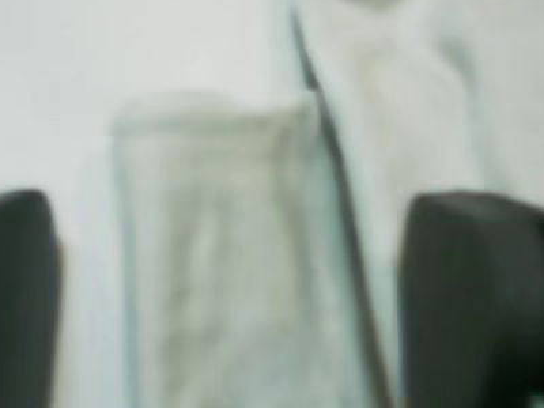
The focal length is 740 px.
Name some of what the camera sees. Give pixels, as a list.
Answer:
- t-shirt (245, 359)

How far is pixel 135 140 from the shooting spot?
0.359 ft

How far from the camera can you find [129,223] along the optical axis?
10.4 cm

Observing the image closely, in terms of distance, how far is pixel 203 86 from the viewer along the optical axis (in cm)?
12.3

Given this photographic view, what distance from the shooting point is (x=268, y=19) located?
13.3cm

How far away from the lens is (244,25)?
0.131m

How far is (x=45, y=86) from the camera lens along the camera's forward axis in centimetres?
11.1
